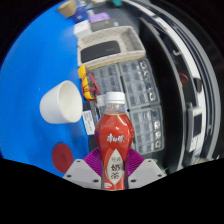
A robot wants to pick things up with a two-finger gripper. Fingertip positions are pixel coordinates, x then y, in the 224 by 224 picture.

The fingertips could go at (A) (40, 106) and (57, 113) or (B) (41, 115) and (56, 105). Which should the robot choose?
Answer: B

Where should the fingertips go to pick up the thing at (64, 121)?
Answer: [[47, 87], [65, 127]]

